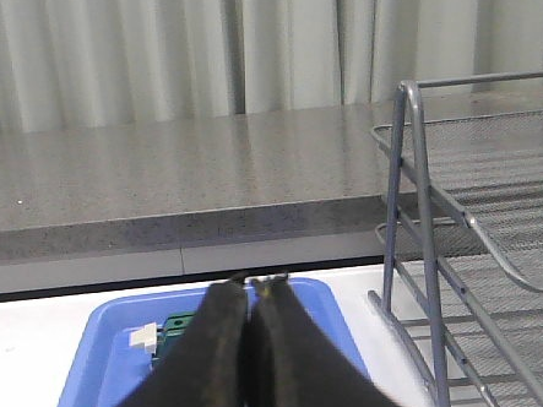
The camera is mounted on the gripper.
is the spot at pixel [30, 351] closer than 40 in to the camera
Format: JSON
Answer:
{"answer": true}
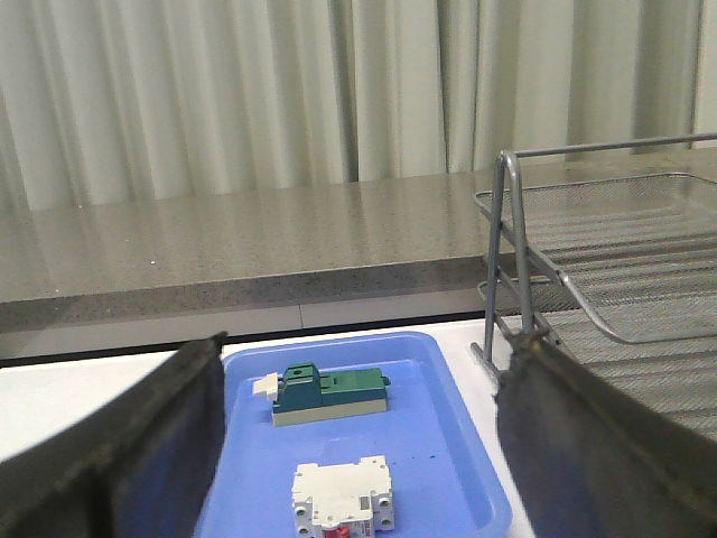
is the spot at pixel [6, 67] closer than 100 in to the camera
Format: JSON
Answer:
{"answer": true}
